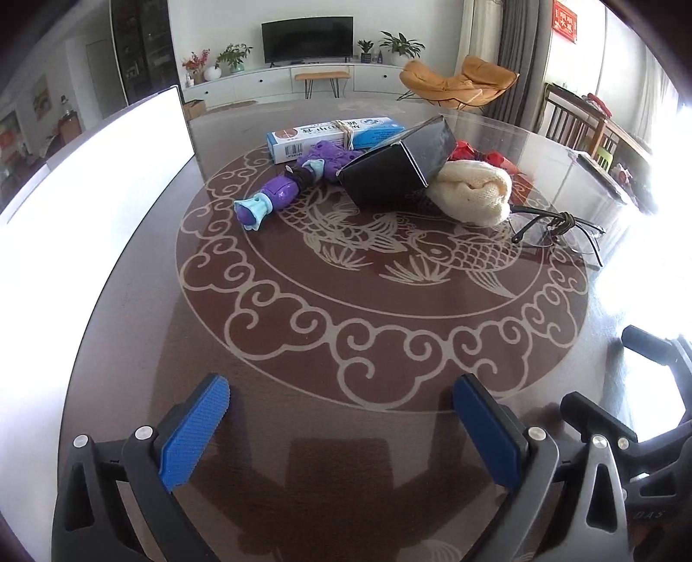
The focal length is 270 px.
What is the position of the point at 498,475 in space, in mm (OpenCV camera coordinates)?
(50, 55, 59)

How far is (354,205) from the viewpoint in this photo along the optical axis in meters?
0.180

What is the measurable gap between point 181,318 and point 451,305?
0.480 feet

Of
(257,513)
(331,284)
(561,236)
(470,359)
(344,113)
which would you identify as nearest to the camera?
(257,513)

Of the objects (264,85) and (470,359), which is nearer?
(470,359)

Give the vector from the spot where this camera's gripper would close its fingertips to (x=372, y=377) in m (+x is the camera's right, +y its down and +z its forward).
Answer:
(0.015, -0.001, -0.019)

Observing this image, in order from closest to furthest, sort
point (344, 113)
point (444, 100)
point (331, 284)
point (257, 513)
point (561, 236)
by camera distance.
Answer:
point (257, 513), point (331, 284), point (561, 236), point (344, 113), point (444, 100)

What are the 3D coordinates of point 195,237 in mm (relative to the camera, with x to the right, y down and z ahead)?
(-102, -44, 166)

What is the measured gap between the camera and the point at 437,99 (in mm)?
1320

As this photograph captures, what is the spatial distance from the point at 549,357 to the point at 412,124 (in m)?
0.344

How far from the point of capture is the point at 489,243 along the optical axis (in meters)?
0.160

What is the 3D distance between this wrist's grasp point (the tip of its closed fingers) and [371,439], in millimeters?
42

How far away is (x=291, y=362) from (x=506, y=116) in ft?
8.711

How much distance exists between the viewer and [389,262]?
14.9 cm

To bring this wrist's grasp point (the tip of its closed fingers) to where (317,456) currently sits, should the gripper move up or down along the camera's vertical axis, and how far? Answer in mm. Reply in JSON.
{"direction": "down", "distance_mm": 27}

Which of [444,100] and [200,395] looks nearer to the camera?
[200,395]

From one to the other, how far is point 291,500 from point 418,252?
0.145 m

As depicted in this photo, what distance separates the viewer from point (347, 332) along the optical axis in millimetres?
124

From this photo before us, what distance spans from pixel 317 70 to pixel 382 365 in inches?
103.23

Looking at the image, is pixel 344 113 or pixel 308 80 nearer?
pixel 344 113

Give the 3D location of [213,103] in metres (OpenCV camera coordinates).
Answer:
(-1.256, -1.958, 1.901)

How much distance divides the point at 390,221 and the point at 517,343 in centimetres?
11.0

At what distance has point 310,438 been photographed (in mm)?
97

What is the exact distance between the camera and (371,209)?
0.579 ft

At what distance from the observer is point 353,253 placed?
0.153 metres

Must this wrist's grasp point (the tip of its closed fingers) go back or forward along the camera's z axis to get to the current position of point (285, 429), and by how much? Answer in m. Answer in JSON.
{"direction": "back", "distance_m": 0.032}

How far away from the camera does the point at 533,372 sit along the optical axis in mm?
108
